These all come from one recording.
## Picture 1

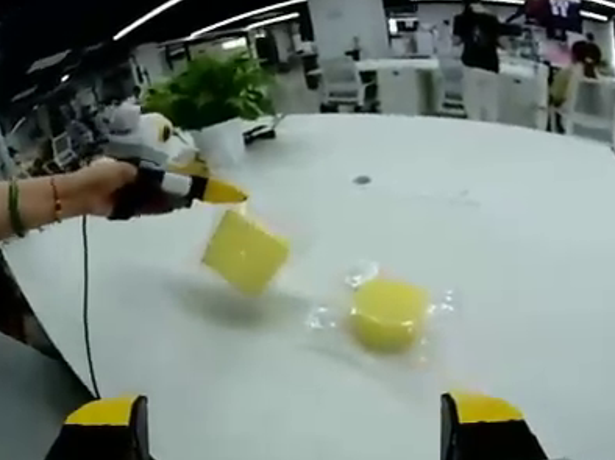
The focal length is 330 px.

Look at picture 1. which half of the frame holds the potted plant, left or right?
Left.
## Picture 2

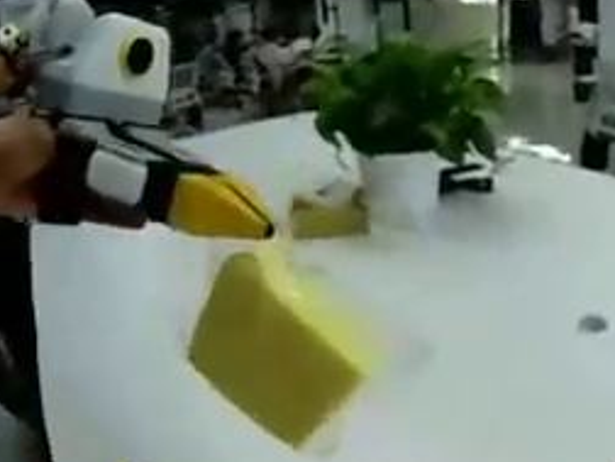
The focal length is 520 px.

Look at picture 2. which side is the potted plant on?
Right.
